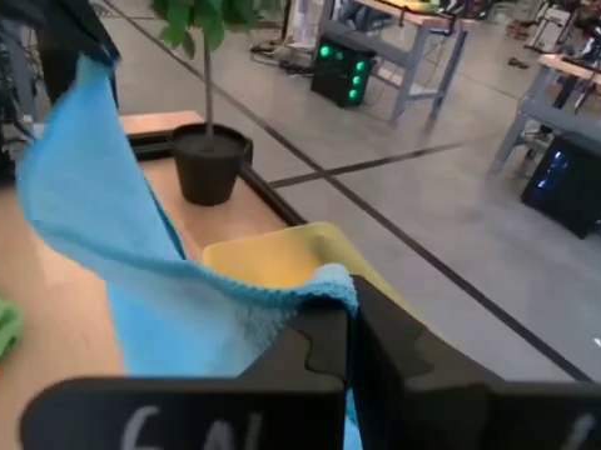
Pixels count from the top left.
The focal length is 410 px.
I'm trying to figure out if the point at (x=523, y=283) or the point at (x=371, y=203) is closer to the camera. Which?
The point at (x=523, y=283)

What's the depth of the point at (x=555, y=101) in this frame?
Around 2.71 m

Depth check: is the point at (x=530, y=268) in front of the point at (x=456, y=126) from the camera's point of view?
Yes

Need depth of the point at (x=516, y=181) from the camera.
Around 2.94 m

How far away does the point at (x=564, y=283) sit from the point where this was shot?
Around 2.09 m

